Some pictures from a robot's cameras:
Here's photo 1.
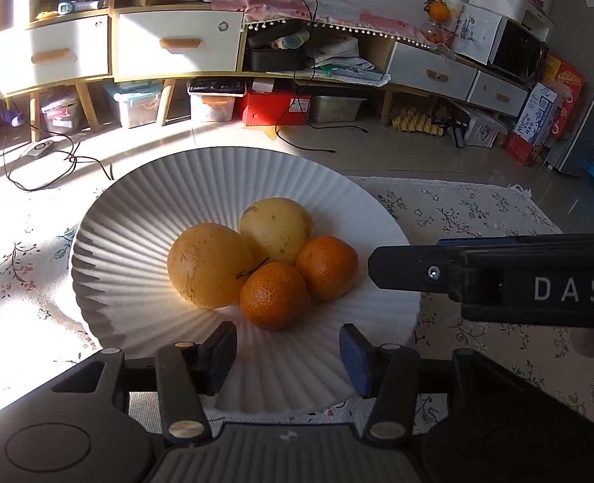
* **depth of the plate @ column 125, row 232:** 189 mm.
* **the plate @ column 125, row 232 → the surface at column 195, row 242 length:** 53 mm.
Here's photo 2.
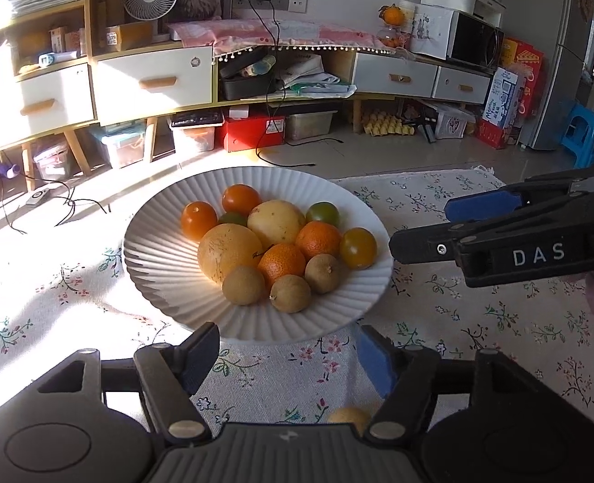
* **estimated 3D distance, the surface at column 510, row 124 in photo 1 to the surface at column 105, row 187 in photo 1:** 1836 mm.
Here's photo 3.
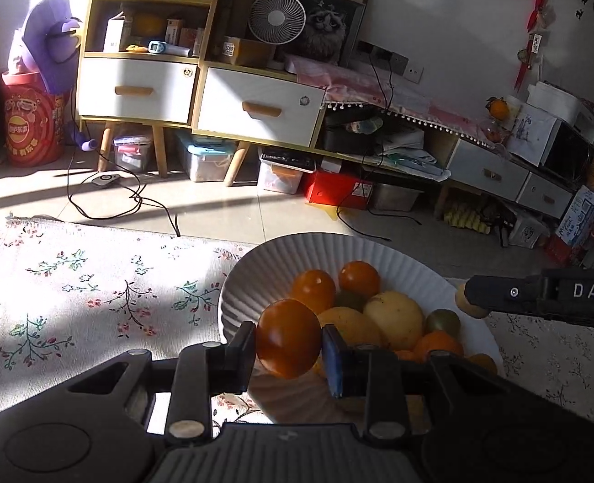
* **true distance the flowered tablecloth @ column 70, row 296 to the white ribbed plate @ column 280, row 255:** 155 mm.
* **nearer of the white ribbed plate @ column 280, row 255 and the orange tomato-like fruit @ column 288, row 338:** The orange tomato-like fruit.
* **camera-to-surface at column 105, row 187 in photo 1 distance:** 240 mm.
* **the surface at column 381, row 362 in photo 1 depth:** 100 mm.
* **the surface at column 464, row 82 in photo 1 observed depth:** 1176 mm.
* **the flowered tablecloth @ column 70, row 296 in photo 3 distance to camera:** 191 mm.
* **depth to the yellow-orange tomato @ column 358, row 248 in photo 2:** 235 mm.
